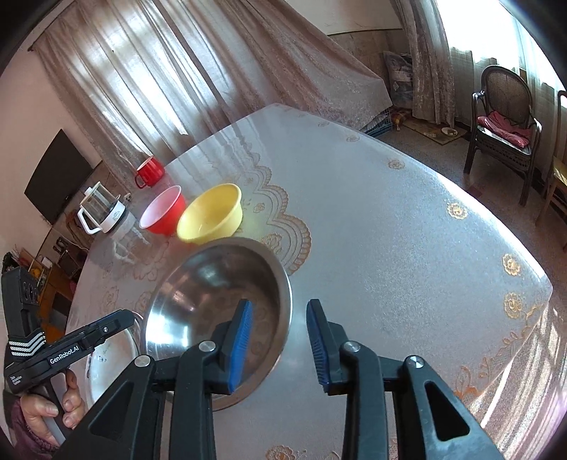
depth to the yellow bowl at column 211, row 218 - 36.4 cm.
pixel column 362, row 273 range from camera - 20.8 cm.
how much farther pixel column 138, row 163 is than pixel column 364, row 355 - 149.3 cm.
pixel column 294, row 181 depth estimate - 34.6 cm.
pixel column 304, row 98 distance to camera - 136.7 cm.
